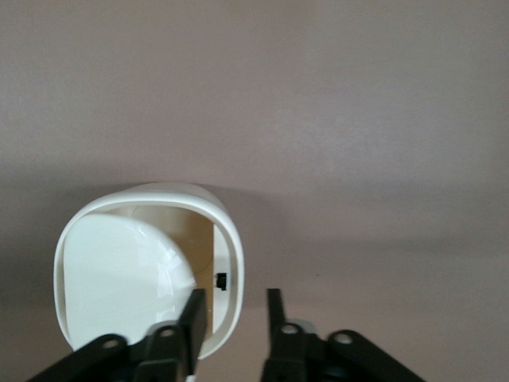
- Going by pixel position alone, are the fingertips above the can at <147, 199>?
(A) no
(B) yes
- A
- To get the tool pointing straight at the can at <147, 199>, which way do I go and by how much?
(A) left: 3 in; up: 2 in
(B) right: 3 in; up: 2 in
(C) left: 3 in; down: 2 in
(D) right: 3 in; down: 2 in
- A
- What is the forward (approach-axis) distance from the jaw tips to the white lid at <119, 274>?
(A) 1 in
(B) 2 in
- B
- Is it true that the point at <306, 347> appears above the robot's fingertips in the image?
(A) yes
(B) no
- B
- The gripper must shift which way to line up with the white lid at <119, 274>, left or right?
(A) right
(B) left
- B
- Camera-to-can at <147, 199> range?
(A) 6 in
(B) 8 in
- B
